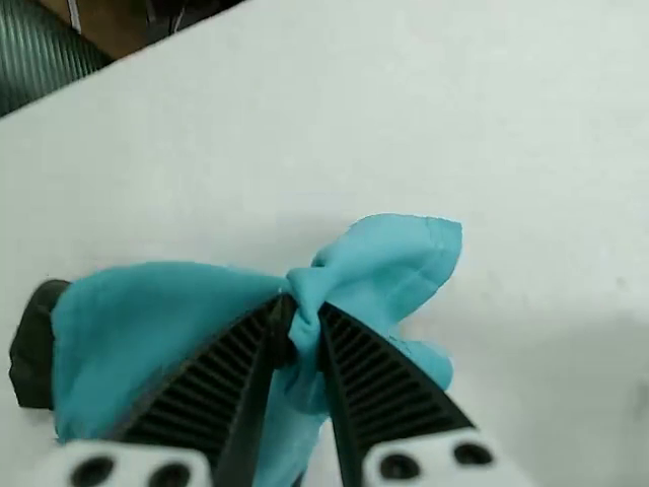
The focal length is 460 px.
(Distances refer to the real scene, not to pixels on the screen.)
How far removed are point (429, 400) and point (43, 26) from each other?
3.673 ft

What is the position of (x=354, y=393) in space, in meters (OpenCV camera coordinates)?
(0.006, 0.031, 0.095)

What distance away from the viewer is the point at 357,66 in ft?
1.165

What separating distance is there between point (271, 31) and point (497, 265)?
10.10 inches

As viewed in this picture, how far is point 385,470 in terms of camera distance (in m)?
0.073

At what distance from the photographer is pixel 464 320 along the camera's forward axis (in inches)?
11.98

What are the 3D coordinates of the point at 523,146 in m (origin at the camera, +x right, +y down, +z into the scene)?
(0.138, -0.067, 0.317)

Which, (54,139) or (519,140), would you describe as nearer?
(519,140)

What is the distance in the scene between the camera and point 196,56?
0.389m

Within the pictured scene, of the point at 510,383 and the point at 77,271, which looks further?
the point at 77,271

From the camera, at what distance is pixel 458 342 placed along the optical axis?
0.992 ft

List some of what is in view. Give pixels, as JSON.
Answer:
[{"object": "bunched teal shirt", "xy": [143, 316]}]

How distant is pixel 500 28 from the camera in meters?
0.335

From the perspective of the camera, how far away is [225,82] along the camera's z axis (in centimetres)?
37.8

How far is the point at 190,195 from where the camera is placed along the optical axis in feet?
1.196

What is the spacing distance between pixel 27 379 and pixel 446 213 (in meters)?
0.320

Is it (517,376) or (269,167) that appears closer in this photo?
(517,376)

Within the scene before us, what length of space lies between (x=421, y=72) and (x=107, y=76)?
0.888 ft
